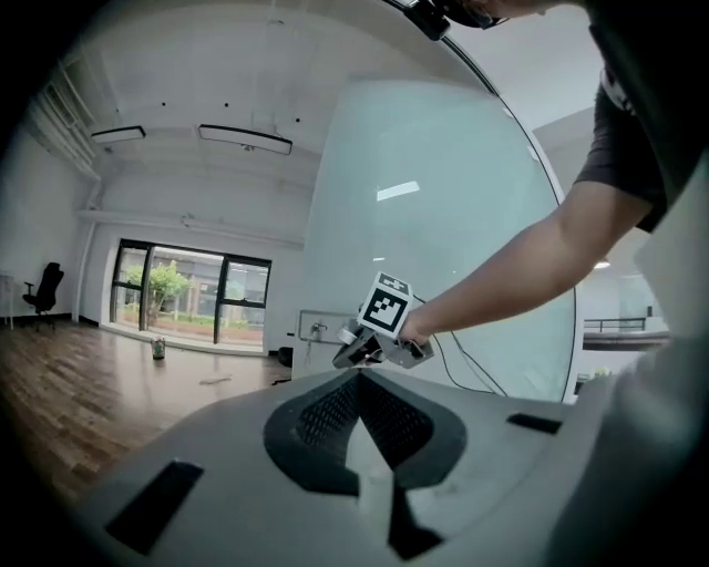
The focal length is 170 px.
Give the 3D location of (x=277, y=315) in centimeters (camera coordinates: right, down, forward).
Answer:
(-146.3, 57.3, 290.1)

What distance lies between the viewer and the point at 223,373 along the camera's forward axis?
1795 mm

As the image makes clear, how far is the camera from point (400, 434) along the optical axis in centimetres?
6.3

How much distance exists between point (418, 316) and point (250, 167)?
144.88 inches

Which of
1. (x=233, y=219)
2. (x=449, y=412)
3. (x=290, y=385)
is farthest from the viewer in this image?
(x=233, y=219)

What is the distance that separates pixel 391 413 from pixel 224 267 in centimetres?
362.8

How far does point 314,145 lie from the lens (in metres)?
2.070

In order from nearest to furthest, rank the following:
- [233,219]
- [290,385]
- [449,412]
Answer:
1. [449,412]
2. [290,385]
3. [233,219]

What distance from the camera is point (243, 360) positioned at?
7.853 feet

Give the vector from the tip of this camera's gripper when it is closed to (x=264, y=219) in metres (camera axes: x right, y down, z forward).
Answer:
(-1.683, -1.225, 2.591)

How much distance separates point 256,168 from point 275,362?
3.506 meters

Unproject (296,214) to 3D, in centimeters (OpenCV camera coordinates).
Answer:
(-114.1, -132.9, 293.3)

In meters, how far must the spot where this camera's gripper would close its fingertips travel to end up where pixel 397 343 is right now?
0.153

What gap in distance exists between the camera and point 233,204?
8.066 feet

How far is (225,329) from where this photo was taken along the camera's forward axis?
268.4cm

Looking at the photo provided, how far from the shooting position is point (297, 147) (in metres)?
2.095

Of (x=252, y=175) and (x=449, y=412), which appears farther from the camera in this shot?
(x=252, y=175)

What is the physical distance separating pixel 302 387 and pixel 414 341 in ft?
0.728

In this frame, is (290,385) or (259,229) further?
(259,229)

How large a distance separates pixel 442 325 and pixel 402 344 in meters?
0.070

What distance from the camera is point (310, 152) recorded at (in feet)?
7.170

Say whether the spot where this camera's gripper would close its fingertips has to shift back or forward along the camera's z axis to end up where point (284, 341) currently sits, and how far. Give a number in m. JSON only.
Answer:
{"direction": "forward", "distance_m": 2.805}

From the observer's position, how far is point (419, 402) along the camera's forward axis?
0.063 metres

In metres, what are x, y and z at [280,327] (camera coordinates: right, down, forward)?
(-1.412, 0.804, 2.912)

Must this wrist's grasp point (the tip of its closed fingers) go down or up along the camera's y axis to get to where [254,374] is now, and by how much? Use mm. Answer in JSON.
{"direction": "down", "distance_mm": 1244}

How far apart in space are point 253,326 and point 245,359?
0.662 m
